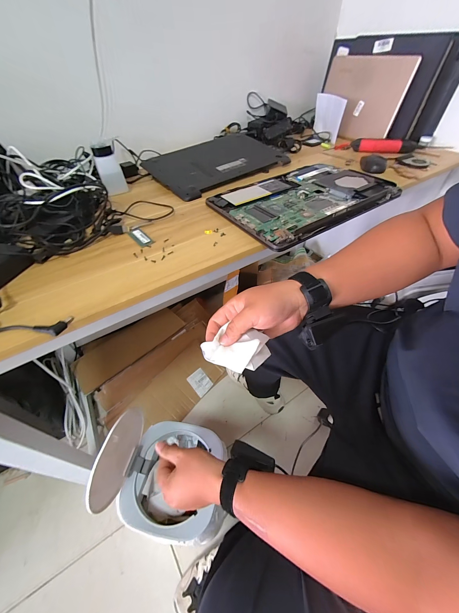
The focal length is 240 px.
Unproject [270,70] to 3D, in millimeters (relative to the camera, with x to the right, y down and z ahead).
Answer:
(140, -796, 802)

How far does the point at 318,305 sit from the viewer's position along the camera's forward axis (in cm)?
31.1

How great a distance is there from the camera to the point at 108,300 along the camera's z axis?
1.154 feet

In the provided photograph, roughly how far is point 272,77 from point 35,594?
1679 millimetres

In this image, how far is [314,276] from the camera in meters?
0.317

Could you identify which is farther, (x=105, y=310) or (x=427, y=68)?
(x=427, y=68)

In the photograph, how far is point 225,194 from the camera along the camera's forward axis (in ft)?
1.729

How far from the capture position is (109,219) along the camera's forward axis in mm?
497

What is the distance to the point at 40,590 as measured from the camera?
610mm

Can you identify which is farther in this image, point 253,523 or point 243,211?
point 243,211

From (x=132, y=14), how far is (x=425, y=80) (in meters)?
0.776

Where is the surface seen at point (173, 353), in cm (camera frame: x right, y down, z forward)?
(-24.2, 20.3, 102.0)

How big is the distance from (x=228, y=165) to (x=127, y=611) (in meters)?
1.180

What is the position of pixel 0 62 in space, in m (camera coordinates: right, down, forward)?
(-0.536, -0.571, 0.555)

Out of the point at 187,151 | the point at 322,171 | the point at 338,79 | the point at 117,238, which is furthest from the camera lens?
the point at 338,79

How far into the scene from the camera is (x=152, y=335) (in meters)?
1.013

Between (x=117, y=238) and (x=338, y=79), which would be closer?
(x=117, y=238)

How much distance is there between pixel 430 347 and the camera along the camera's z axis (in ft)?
0.925

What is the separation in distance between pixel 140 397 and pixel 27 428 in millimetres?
424

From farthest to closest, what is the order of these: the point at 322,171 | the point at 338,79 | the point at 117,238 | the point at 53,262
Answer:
the point at 338,79
the point at 322,171
the point at 117,238
the point at 53,262

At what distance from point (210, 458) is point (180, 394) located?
62.1cm

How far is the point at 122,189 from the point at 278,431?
36.43 inches

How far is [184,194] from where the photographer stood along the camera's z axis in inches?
22.47
